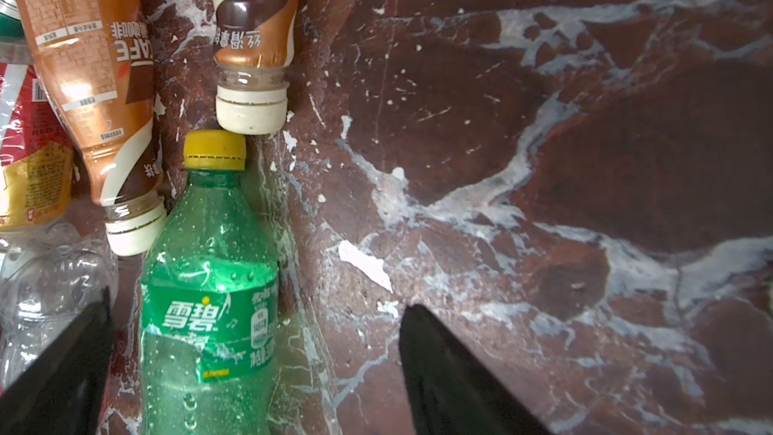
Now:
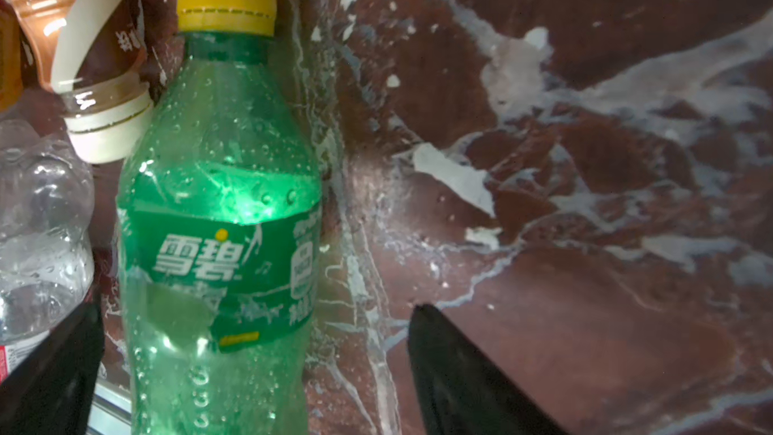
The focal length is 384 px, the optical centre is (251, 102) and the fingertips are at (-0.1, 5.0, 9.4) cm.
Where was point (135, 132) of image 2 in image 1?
[153, 233]
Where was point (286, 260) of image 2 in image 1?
[247, 319]
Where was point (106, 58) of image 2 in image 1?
[137, 182]
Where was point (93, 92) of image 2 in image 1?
[127, 205]
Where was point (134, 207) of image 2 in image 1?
[152, 283]
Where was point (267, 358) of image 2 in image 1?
[235, 390]
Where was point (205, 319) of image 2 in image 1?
[194, 359]
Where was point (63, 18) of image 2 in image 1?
[113, 160]
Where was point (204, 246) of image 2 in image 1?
[194, 308]
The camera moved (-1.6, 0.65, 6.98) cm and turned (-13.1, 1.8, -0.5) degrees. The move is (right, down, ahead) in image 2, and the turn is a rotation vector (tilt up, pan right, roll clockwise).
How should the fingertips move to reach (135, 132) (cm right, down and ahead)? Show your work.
Match in image 1: (153, 233)
Lens distortion: small
Corrected for the turn = (153, 233) rotated by (13.1, -1.8, 0.5) degrees = (144, 140)
Parallax in x = 144 - 135 = 9 px, too small to triangulate
Depth ≈ 14.1 cm
Right of the camera = (x - centre x) × depth / focal length = (135 - 251) × 14.1 / 384 = -4.3 cm
Down from the camera = (y - centre y) × depth / focal length = (132 - 102) × 14.1 / 384 = 1.1 cm
Offset = (right, down, depth) - fingertips = (-4.3, 1.1, 14.1) - (-0.1, 5.0, 9.4) = (-4.2, -3.9, 4.7) cm
Between the fingers? no
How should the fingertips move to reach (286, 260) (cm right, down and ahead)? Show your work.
Match in image 1: (247, 319)
Lens distortion: small
Corrected for the turn = (247, 319) rotated by (13.1, -1.8, 0.5) degrees = (234, 215)
Parallax in x = 234 - 286 = -52 px
Pixels from centre = 234 - 251 = -17 px
Depth = (focal length × move right - pixels from centre × move ahead) / parallax = (384 × (-1.6) - (-17) × 6.98) / (-52) = (-614.4 - (-118.66)) / (-52) = -495.74 / (-52) = 9.5 cm
Right of the camera ≈ 0.9 cm
Down from the camera ≈ 3.7 cm
Offset = (right, down, depth) - fingertips = (0.9, 3.7, 9.5) - (-0.1, 5.0, 9.4) = (1.0, -1.3, 0.1) cm
Between the fingers? maybe
